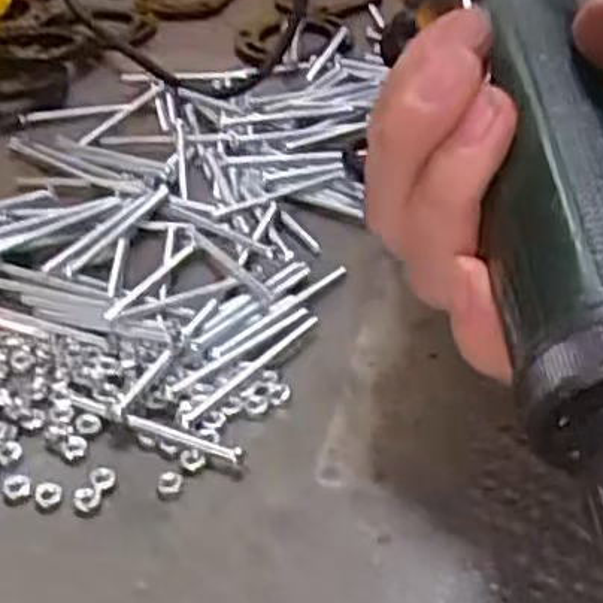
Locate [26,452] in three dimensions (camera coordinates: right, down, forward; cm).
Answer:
(-7.4, 4.1, 26.6)

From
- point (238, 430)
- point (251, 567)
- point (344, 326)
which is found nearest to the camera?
point (251, 567)

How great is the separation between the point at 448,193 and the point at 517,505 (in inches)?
3.20

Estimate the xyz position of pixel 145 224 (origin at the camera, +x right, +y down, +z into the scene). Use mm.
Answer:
(-56, -28, 352)

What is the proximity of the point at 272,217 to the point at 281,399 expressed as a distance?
0.290 ft

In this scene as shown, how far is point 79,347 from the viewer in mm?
298

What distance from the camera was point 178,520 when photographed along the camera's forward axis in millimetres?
249

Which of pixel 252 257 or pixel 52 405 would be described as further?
pixel 252 257

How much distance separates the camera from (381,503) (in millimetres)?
243

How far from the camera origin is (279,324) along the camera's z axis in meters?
0.30

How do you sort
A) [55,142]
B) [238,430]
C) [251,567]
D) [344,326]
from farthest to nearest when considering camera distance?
1. [55,142]
2. [344,326]
3. [238,430]
4. [251,567]

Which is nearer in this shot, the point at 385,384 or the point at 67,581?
the point at 67,581

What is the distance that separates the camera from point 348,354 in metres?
0.29

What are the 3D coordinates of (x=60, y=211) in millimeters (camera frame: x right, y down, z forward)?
(-87, -33, 358)

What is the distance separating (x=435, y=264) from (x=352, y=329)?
0.271ft

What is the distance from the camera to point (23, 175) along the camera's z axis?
391 mm

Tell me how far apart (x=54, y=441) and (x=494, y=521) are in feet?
0.40

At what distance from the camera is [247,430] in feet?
0.89

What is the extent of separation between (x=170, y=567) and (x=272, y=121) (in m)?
0.22

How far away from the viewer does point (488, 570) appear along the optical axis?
0.22m

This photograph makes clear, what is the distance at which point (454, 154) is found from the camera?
20.7 cm
